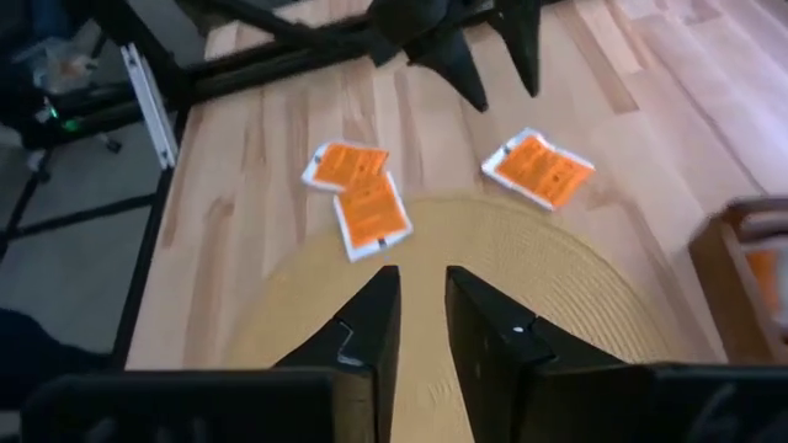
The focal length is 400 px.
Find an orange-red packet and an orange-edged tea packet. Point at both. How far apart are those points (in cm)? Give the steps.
Orange-red packet: pixel (346, 161), depth ≈ 44.7 cm
Orange-edged tea packet: pixel (530, 165), depth ≈ 38.7 cm
Gap in the image plane ≈ 18.5 cm
Depth gap = 44.7 - 38.7 = 6.0 cm
Distance = sqrt(gap in the image plane^2 + depth gap^2) = sqrt(18.5^2 + 6.0^2) = 19.4 cm
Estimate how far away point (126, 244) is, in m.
1.676
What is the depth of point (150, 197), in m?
1.790
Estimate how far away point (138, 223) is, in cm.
172.6
